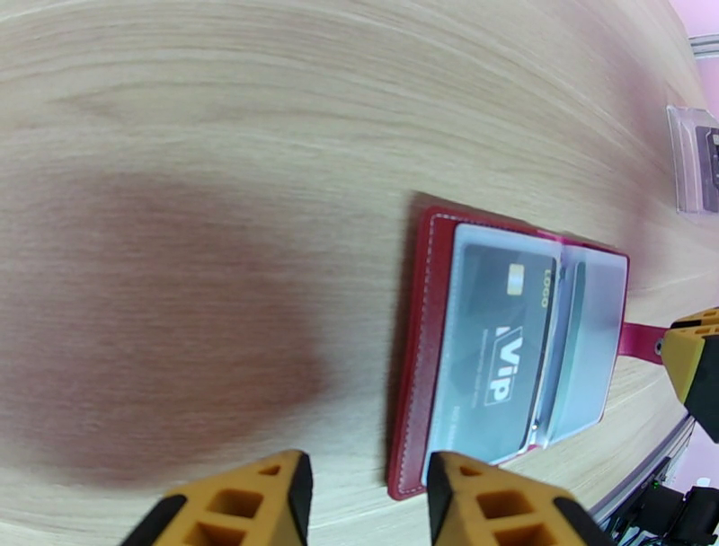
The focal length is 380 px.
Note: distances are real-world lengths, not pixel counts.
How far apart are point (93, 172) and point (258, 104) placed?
50mm

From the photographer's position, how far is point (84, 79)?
0.228ft

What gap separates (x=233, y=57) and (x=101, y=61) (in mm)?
41

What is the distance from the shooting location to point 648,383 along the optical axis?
0.785 ft

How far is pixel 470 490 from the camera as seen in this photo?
69 mm

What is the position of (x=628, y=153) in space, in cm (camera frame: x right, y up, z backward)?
(17.2, 8.3, -18.6)

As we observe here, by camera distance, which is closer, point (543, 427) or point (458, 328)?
point (458, 328)

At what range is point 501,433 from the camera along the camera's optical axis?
0.14 m

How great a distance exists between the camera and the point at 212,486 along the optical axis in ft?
0.22

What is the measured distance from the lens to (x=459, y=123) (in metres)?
0.12

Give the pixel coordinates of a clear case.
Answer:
(693, 162)

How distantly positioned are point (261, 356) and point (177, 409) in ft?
0.10

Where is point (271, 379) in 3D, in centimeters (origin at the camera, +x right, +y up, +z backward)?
(-2.6, -2.8, -10.4)

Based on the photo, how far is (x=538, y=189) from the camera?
14.5 centimetres

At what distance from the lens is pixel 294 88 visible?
3.85 inches

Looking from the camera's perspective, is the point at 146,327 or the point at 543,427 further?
the point at 543,427

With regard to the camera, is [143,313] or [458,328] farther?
[458,328]

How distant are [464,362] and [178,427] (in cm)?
9.4
